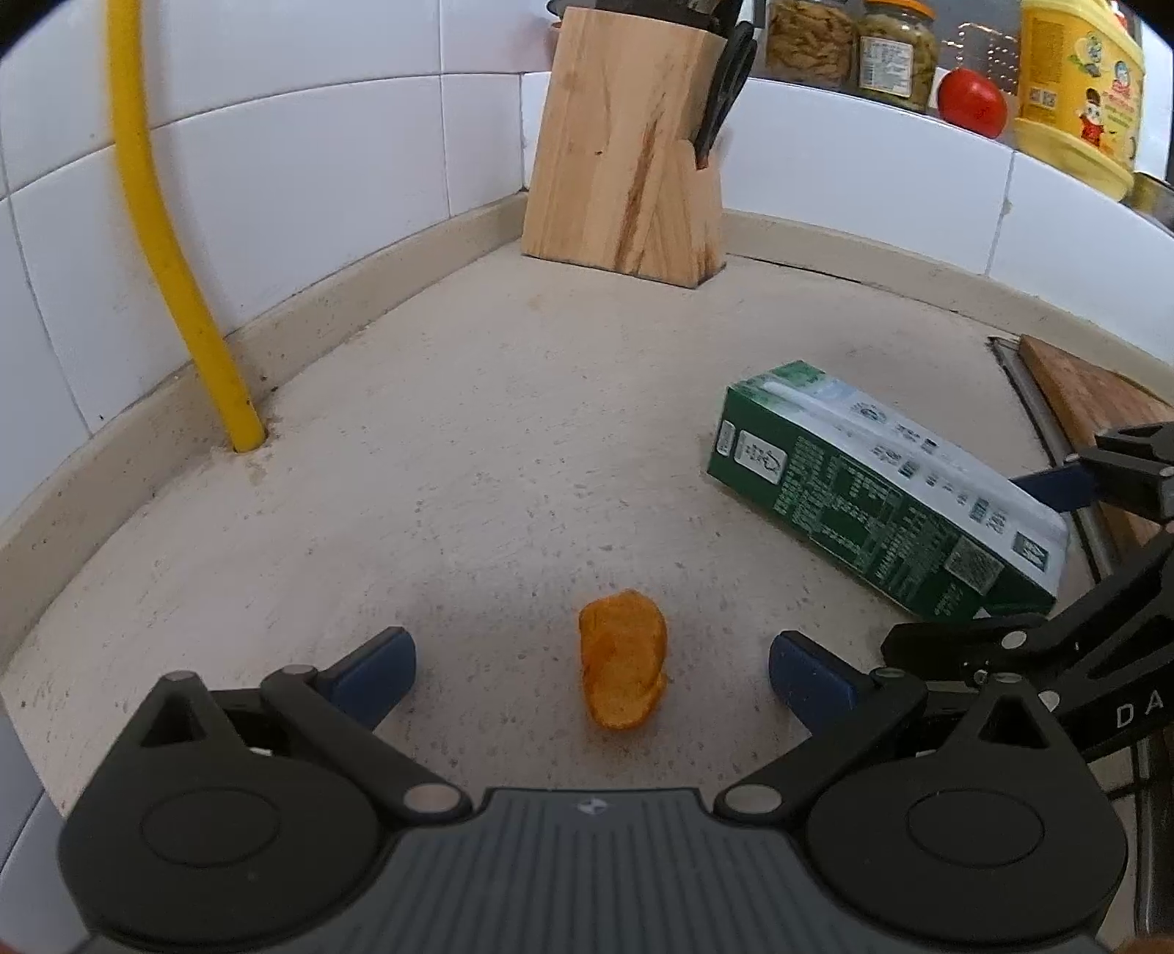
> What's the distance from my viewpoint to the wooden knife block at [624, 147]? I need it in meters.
0.325 meters
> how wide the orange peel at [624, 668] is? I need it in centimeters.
2.3 centimeters
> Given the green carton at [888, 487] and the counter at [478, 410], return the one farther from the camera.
the counter
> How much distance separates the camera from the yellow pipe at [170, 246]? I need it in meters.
0.173 meters
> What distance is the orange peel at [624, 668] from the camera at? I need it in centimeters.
13.8 centimeters
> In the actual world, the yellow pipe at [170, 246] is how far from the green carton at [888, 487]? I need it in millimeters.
305 millimeters
